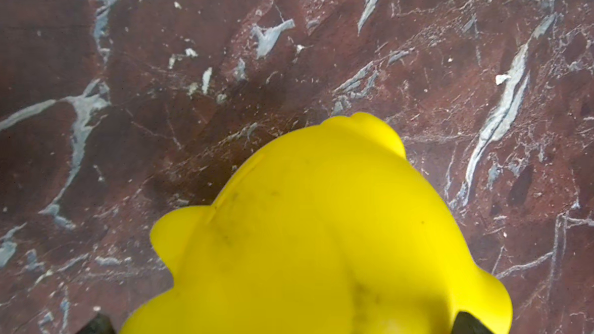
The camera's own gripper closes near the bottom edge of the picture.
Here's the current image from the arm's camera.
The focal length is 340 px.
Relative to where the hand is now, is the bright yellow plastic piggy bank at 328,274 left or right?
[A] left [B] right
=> [B]
